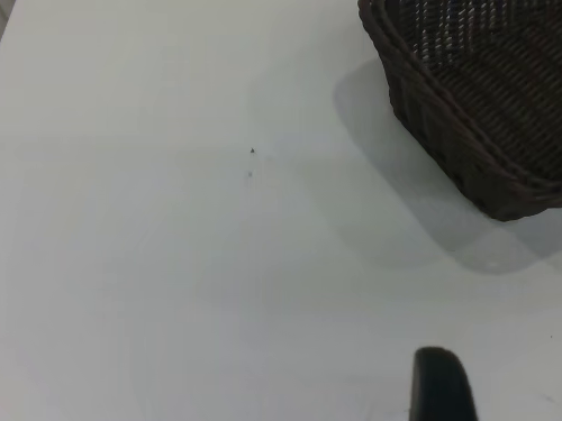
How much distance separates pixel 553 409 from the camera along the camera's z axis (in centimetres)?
40.6

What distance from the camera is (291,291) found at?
456 millimetres

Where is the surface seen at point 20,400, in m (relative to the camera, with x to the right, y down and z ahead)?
(-0.159, 0.117, 0.431)

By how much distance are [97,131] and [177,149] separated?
63 millimetres

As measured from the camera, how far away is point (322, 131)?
52.1cm

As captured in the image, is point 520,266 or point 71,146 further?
point 71,146

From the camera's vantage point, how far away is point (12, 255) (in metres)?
0.48

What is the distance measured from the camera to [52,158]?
0.52 m

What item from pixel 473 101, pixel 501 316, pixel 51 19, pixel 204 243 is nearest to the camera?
pixel 501 316

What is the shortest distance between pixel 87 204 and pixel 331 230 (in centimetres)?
17.4

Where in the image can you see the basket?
[480,177]

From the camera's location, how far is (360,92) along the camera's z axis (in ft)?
1.76

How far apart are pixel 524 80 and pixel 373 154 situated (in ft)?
0.43

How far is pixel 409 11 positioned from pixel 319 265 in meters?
0.19

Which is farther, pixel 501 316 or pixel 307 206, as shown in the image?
pixel 307 206

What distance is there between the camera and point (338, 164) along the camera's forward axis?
19.90 inches

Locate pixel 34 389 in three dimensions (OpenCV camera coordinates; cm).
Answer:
(-15.2, 11.1, 43.4)

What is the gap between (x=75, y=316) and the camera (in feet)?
1.50
